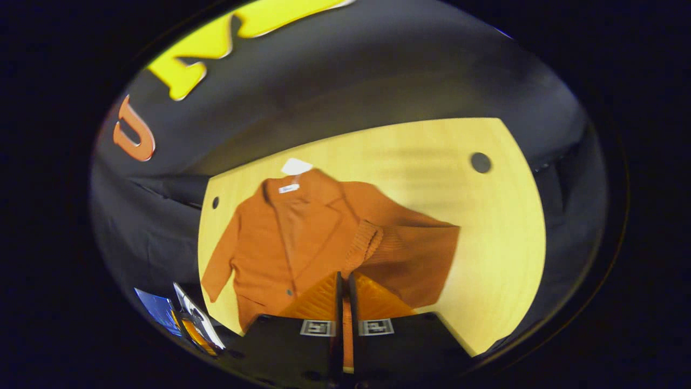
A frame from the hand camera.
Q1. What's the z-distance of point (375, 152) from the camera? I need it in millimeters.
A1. 371 millimetres

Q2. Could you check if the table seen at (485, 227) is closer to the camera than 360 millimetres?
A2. Yep

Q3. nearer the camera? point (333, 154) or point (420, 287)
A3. Point (420, 287)

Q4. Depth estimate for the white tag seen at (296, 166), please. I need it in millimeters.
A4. 429 millimetres

